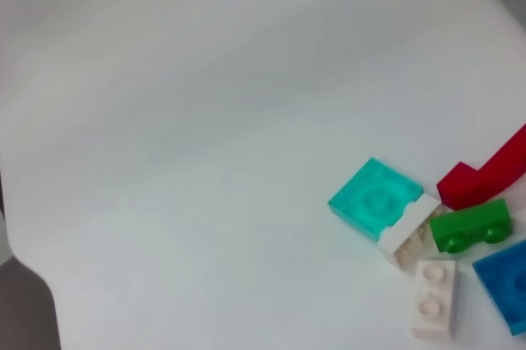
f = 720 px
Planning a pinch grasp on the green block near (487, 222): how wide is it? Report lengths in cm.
1.5 cm
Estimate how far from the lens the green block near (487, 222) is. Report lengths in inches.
12.0 in
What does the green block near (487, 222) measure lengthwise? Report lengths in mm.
31 mm
